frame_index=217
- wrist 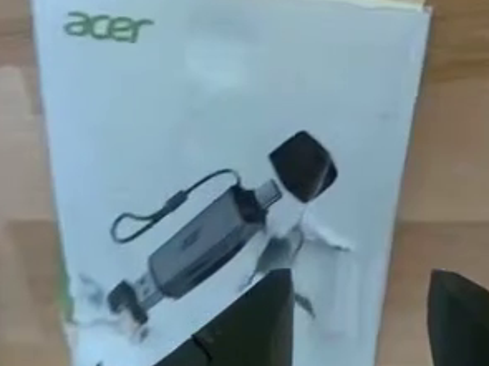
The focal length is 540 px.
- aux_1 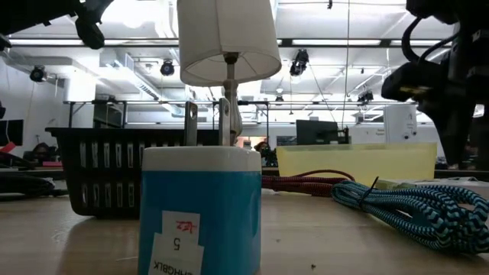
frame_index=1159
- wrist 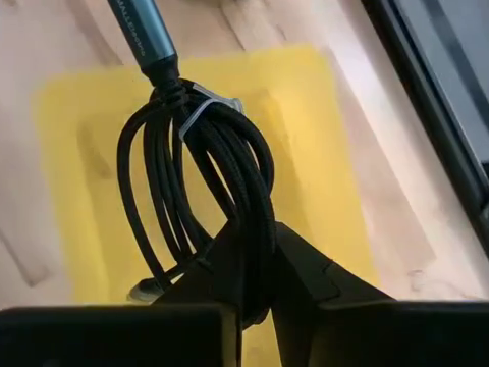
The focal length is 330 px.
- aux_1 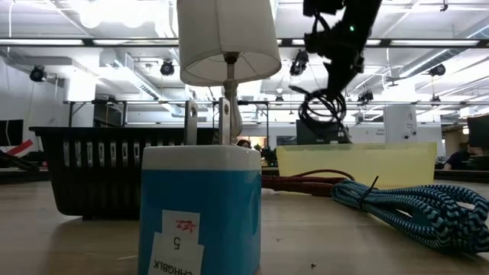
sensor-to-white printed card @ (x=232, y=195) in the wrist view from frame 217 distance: 13.7 cm
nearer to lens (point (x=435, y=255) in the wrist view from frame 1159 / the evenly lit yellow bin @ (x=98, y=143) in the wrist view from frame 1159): the evenly lit yellow bin @ (x=98, y=143) in the wrist view from frame 1159
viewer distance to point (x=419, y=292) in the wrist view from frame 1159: 31.9 cm
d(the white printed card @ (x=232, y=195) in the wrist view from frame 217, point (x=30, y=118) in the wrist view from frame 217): 6.3 cm
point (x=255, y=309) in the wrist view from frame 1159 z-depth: 8.9 cm
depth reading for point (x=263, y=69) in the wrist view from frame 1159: 26.0 cm
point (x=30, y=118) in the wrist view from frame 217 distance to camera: 15.8 cm
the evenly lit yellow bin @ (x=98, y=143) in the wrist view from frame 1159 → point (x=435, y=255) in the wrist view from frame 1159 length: 32.0 cm
